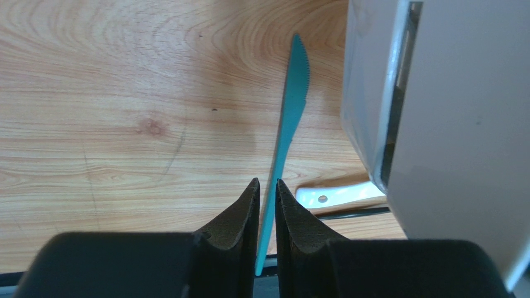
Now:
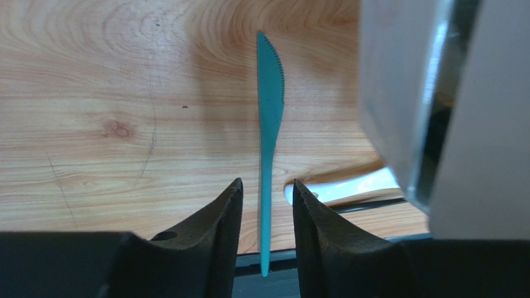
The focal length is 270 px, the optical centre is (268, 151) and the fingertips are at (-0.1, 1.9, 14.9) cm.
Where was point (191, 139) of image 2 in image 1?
[216, 140]
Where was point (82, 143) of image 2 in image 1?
[116, 138]
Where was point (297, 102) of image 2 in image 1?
[314, 111]
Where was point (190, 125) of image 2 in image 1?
[217, 127]
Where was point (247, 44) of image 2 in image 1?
[275, 57]
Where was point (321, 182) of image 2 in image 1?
[328, 186]
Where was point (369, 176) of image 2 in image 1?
[369, 183]
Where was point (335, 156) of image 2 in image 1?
[343, 163]
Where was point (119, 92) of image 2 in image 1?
[158, 92]
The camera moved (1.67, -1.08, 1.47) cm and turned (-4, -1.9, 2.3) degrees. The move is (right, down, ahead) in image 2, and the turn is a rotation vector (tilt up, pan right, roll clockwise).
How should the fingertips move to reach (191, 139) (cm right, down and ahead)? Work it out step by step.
In image 1: (216, 140)
Lens distortion: small
With the camera's turn undone = (216, 140) rotated by (4, 1.9, -2.3) degrees = (224, 123)
Parallax in x = 224 − 191 = 33 px
Pixels from centre = 224 − 268 = -44 px
Depth = (focal length × move right − pixels from centre × move ahead) / parallax = (270 × 1.67 − (-44) × 1.47) / 33 = (450.9 − (-64.68)) / 33 = 515.58 / 33 = 15.6 cm
Right of the camera = (x − centre x) × depth / focal length = (191 − 268) × 15.6 / 270 = -4.4 cm
Down from the camera = (y − centre y) × depth / focal length = (139 − 151) × 15.6 / 270 = -0.7 cm
Offset = (right, down, depth) − fingertips = (-4.4, -0.7, 15.6) − (-0.1, 1.9, 14.9) = (-4.3, -2.6, 0.7) cm
Between the fingers? no
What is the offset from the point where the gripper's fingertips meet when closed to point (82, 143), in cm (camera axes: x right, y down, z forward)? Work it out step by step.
In image 1: (116, 138)
Lens distortion: small
With the camera's turn undone = (116, 138) rotated by (4, 1.9, -2.3) degrees = (126, 125)
Parallax in x = 126 − 82 = 44 px
Pixels from centre = 126 − 268 = -142 px
Depth = (focal length × move right − pixels from centre × move ahead) / parallax = (270 × 1.67 − (-142) × 1.47) / 44 = (450.9 − (-208.74)) / 44 = 659.64 / 44 = 15.0 cm
Right of the camera ≈ -10.5 cm
Down from the camera ≈ -0.5 cm
Offset = (right, down, depth) − fingertips = (-10.5, -0.5, 15.0) − (-0.1, 1.9, 14.9) = (-10.4, -2.4, 0.1) cm
Between the fingers? no
